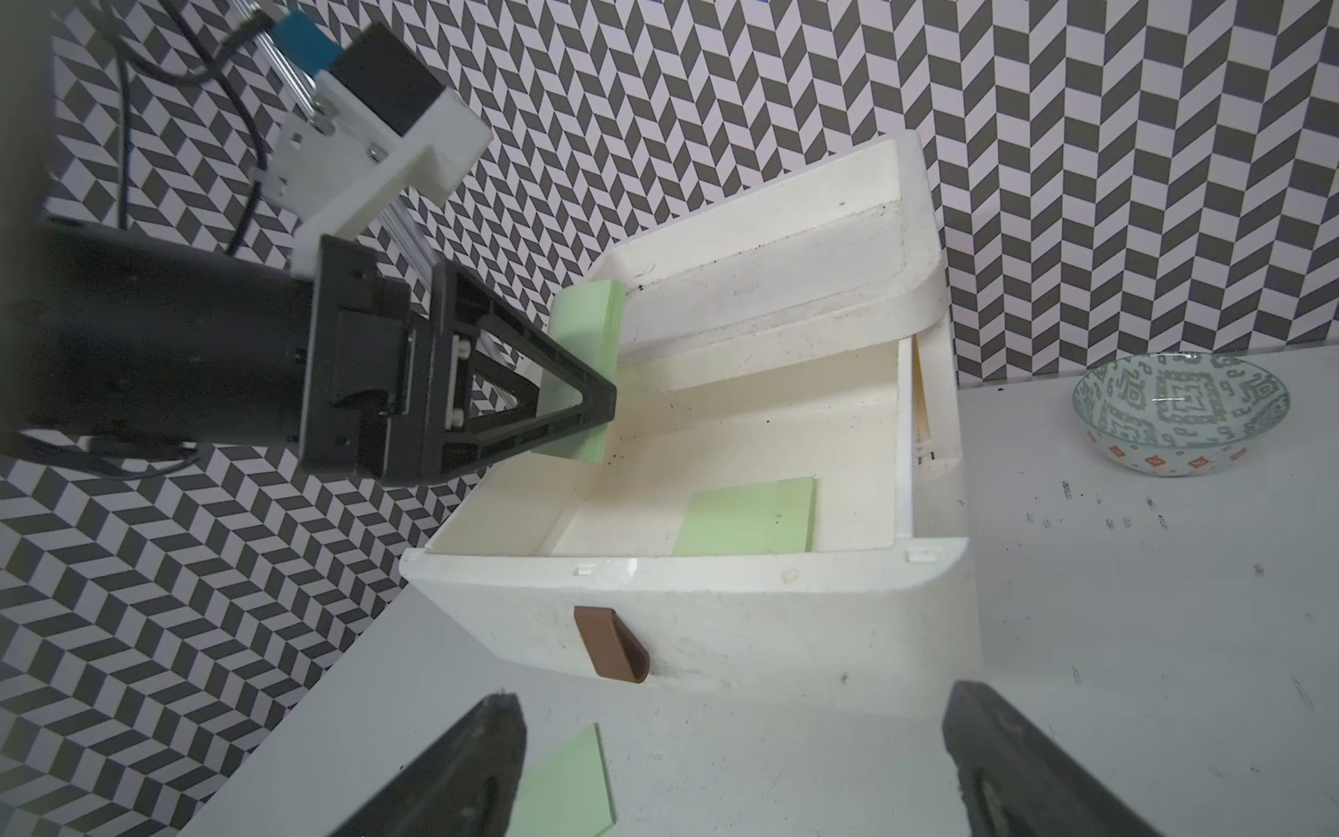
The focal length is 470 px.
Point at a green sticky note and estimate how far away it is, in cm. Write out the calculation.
Location: (755, 518)
Edge pixels: (685, 518), (813, 514)
Apparent size = sqrt((813 - 685)^2 + (518 - 514)^2) = 128 px
True size: about 7.5 cm
Depth = focal length * true size / apparent size = 470 * 7.5 / 128 = 27.5 cm
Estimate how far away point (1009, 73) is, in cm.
39.9
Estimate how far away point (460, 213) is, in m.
0.677
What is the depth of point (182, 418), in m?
0.139
